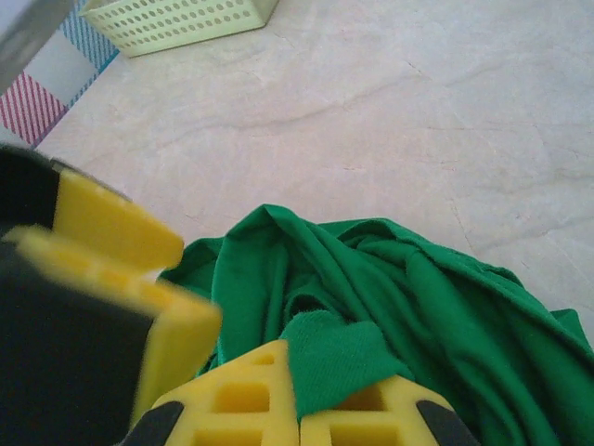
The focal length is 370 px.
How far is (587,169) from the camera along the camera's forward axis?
0.21 m

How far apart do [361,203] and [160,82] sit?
365mm

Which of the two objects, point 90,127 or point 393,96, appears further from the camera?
point 90,127

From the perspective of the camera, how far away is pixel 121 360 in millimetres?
84

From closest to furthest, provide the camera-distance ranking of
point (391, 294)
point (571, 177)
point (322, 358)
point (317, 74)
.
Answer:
point (322, 358) < point (391, 294) < point (571, 177) < point (317, 74)

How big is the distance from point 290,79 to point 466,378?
1.064ft

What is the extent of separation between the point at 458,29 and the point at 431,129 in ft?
0.37

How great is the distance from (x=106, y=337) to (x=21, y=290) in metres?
0.02

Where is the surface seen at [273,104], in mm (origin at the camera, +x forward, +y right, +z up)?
(363, -19, 119)

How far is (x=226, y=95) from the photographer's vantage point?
40.6 cm

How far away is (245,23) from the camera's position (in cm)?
44.8

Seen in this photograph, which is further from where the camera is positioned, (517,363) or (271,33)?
(271,33)

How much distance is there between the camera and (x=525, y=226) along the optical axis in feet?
0.69

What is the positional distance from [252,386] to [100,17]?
23.39 inches

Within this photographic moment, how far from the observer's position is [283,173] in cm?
31.0

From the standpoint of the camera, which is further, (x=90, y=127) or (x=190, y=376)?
(x=90, y=127)

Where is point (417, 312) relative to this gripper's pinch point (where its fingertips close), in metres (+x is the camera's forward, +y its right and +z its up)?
(0.059, 0.051, -0.002)

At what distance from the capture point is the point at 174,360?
9.4cm

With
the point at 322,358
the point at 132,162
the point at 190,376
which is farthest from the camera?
the point at 132,162

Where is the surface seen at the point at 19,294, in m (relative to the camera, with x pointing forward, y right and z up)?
(0.071, -0.053, -0.014)

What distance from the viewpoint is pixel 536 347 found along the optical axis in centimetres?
12.7

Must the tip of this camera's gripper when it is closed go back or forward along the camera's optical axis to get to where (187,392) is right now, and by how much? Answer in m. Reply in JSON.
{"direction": "back", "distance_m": 0.026}

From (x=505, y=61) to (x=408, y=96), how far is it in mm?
73

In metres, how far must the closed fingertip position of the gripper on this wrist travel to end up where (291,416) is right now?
0.03

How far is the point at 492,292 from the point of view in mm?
140

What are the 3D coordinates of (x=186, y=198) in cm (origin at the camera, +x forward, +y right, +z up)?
(34.5, -10.1, 2.5)

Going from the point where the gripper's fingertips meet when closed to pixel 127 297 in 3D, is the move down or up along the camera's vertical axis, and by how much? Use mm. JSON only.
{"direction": "up", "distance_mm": 18}
